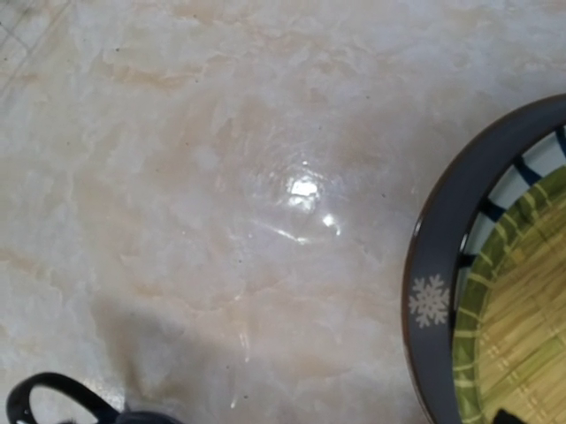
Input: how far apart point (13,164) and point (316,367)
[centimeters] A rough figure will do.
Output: around 24 cm
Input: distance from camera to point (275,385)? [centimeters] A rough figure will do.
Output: around 23 cm
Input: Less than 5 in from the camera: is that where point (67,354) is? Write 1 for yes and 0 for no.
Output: 0
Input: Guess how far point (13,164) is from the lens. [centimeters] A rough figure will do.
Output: around 29 cm
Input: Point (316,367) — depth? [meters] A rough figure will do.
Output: around 0.23 m
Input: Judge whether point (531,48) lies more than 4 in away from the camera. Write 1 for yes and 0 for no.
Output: 1
